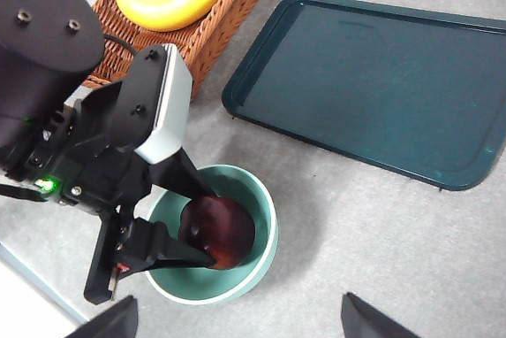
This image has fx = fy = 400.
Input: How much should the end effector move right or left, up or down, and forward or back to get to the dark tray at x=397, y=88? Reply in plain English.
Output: The fingertips will meet the dark tray after a gripper-frame move of 0.144 m to the right, 0.044 m up and 0.276 m forward.
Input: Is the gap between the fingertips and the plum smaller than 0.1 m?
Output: No
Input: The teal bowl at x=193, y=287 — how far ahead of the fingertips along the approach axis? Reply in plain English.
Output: Counting only the direction the gripper points, the teal bowl is ahead of the jaw tips by 0.180 m.
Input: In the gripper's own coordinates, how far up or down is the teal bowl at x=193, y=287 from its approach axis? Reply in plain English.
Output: The up/down offset of the teal bowl at x=193, y=287 from the tool axis, in the gripper's own frame, is 0.105 m down.
